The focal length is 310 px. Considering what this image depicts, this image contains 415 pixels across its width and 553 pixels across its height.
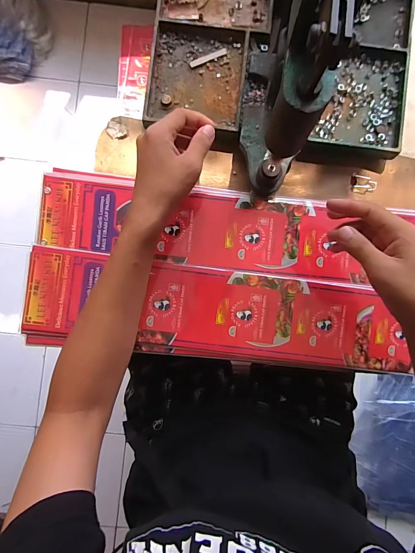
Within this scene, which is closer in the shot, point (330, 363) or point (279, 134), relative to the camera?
point (279, 134)

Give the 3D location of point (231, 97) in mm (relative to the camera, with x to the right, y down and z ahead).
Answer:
(35, -250, 445)

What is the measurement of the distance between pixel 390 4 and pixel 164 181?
0.448 m

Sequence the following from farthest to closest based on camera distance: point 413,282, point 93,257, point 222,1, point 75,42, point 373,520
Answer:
point 75,42 > point 373,520 > point 222,1 > point 93,257 > point 413,282

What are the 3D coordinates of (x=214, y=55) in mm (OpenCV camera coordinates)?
(11, -311, 450)

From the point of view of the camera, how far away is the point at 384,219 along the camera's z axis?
12.03 inches

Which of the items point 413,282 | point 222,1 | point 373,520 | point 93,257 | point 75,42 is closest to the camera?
point 413,282

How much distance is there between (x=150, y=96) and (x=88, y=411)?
1.357 feet

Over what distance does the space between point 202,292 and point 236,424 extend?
216mm

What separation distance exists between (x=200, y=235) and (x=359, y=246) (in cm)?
20.3

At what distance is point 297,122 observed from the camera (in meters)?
0.292

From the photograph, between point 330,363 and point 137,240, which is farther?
point 330,363

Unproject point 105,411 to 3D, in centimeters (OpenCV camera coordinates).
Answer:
(-11.8, 15.8, 35.9)

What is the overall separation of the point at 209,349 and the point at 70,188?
284 millimetres

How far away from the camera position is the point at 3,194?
1234 mm

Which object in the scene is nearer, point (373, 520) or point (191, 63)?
point (191, 63)

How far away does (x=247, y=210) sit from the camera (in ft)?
1.415

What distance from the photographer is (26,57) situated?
1.222 m

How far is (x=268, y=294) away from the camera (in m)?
0.416

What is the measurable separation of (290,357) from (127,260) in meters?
0.252

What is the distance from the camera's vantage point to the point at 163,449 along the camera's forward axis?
1.523 feet

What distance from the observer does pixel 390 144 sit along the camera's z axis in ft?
1.426

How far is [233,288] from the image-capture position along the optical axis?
41.6cm
